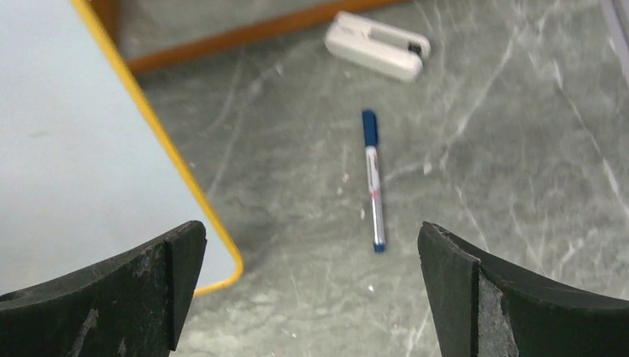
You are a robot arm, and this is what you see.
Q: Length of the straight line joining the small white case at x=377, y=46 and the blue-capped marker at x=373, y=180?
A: 0.136 m.
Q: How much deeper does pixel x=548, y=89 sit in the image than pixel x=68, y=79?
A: 0.132 m.
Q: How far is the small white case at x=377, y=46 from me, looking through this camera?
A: 0.371 m.
